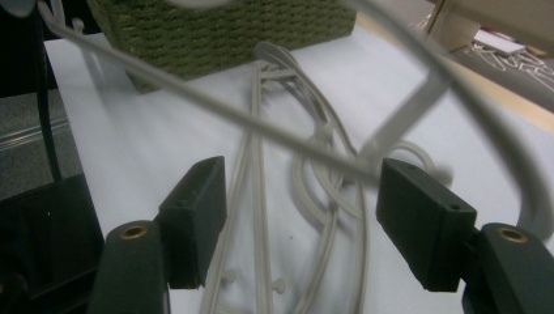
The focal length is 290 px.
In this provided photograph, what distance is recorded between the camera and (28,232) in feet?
0.984

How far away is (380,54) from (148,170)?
39.9 centimetres

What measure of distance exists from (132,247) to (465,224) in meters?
0.080

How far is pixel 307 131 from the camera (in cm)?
33.3

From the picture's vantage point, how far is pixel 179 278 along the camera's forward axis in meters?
0.074

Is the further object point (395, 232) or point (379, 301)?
point (379, 301)

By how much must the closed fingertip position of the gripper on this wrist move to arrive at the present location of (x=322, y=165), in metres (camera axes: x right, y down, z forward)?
(0.038, 0.002, 0.178)

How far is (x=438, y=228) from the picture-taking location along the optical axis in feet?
0.240

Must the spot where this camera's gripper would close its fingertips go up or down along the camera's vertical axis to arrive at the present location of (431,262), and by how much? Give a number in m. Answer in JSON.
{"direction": "down", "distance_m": 0.022}

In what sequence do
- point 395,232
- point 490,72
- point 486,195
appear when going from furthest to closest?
point 490,72 > point 486,195 > point 395,232

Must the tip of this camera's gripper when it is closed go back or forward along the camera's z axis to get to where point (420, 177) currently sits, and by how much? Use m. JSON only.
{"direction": "back", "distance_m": 0.024}

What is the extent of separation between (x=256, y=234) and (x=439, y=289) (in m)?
0.181

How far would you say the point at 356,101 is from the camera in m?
0.377

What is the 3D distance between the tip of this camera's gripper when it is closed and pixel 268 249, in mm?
143

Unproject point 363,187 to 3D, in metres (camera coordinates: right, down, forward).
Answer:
(0.087, 0.031, 0.282)

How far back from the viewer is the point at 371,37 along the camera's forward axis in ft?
1.663

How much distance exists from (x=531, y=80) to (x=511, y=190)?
2071mm

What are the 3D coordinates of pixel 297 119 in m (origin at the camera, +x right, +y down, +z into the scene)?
(0.025, -0.045, 0.345)

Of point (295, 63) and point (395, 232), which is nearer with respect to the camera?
point (395, 232)

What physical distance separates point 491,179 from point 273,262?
0.252 meters

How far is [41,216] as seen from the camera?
317 millimetres

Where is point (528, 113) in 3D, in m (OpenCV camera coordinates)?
(0.372, -0.064, 0.416)

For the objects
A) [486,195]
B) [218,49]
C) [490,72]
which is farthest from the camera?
[490,72]

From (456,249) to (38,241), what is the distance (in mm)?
372

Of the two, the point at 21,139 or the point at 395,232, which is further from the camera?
the point at 21,139

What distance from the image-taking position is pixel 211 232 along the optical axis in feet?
0.278

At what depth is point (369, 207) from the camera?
0.886 feet
